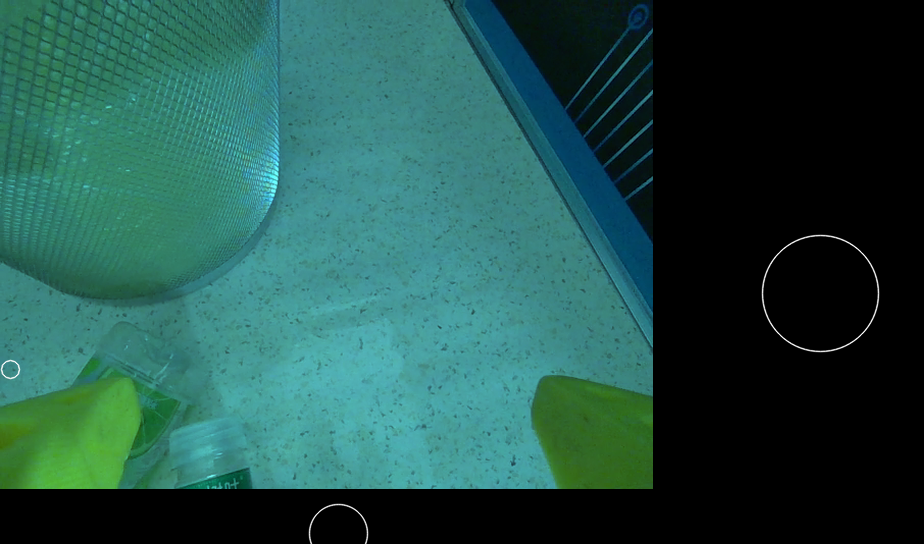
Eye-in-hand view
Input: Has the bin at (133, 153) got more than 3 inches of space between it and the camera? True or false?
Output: True
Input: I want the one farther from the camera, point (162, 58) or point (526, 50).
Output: It's point (526, 50).
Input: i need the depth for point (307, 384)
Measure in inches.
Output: I'd say 10 inches.
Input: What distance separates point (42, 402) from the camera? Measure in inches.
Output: Depth: 3 inches.
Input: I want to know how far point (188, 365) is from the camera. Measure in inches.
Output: 9 inches or so.
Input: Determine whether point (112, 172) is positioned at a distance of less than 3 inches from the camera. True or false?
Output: False
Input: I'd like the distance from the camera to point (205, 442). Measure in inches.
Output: Estimated at 8 inches.
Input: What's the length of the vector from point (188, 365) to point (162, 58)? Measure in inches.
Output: I'd say 7 inches.
